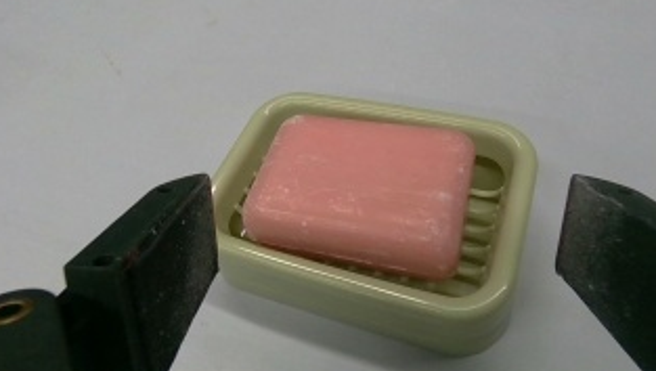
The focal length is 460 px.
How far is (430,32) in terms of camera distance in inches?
10.55

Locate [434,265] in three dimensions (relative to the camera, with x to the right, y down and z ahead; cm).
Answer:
(3.4, 2.5, 14.4)

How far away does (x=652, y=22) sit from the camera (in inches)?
9.31

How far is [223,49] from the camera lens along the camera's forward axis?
29.9 centimetres

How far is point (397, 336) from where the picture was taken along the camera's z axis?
16.4 centimetres

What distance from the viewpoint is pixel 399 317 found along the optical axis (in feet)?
0.497

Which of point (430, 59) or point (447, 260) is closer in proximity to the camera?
point (447, 260)

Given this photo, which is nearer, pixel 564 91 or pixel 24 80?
pixel 564 91

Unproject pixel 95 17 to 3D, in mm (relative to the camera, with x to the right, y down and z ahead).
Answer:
(-178, -128, 355)

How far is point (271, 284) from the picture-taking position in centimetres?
17.4

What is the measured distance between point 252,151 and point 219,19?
162 millimetres

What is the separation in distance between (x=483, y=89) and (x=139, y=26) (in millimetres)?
249

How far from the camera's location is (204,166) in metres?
0.240

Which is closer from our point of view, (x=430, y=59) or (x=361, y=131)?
(x=361, y=131)

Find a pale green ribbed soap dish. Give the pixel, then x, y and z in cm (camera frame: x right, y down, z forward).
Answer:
(508,237), at (6.0, 1.7, 14.9)

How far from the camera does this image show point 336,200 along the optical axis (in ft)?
0.507

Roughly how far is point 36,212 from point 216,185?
0.123 m

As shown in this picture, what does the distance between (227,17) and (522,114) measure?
0.691ft
